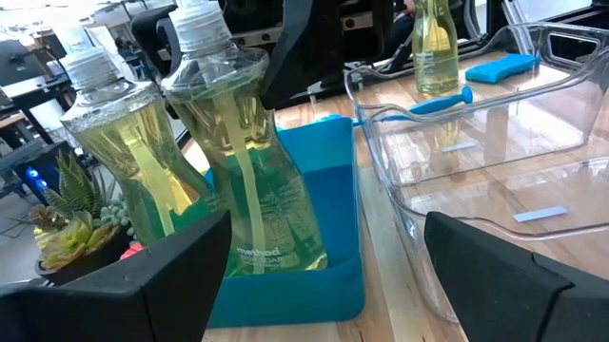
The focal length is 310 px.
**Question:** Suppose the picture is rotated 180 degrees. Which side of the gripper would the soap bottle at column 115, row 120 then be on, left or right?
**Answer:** right

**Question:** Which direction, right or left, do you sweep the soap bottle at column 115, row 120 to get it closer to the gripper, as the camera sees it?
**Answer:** right

